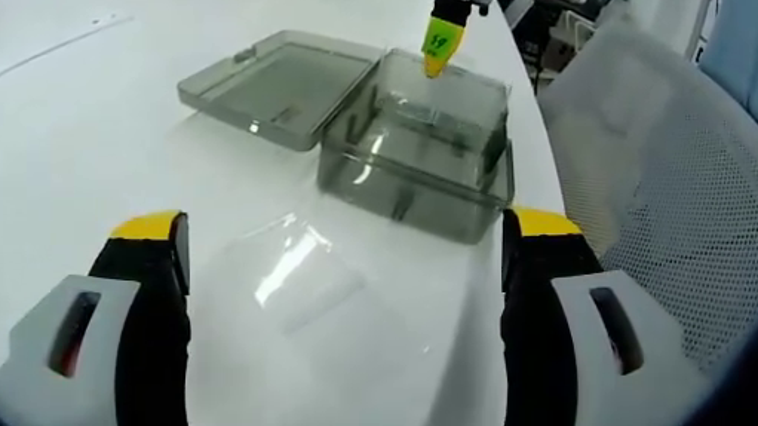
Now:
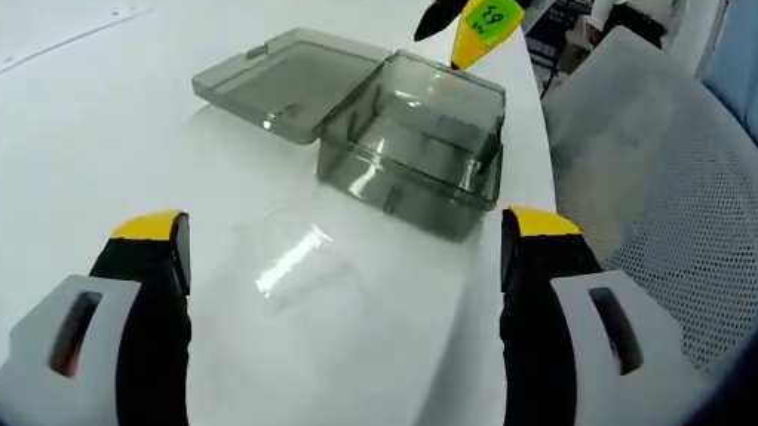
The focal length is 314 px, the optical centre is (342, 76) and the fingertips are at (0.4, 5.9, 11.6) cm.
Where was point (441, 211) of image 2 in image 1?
[450, 212]
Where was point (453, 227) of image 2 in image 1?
[464, 229]
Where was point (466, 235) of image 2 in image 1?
[480, 236]
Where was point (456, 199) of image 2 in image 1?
[465, 199]
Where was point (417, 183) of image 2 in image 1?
[423, 184]
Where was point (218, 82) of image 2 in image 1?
[205, 88]
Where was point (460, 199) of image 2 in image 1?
[469, 199]
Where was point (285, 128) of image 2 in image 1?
[281, 134]
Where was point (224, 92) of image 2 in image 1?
[212, 99]
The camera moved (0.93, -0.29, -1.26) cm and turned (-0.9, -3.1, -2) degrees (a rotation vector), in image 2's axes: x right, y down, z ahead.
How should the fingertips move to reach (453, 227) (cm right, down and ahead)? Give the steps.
Same point in image 1: (464, 229)
Lens distortion: too large to triangulate
Estimated depth ≈ 17.2 cm
Right of the camera ≈ 6.9 cm
Down from the camera ≈ 9.5 cm
From the fingertips = (right, down, depth) - fingertips = (6.9, 9.5, 17.2) - (0.4, 5.9, 11.6) = (6.5, 3.6, 5.6) cm
Between the fingers? no
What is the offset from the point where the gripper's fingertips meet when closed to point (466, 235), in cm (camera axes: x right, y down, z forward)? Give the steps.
Same point in image 1: (480, 236)
Lens distortion: too large to triangulate
Estimated depth ≈ 17.2 cm
Right of the camera ≈ 8.0 cm
Down from the camera ≈ 10.2 cm
From the fingertips = (right, down, depth) - fingertips = (8.0, 10.2, 17.2) - (0.4, 5.9, 11.6) = (7.6, 4.3, 5.6) cm
Between the fingers? no
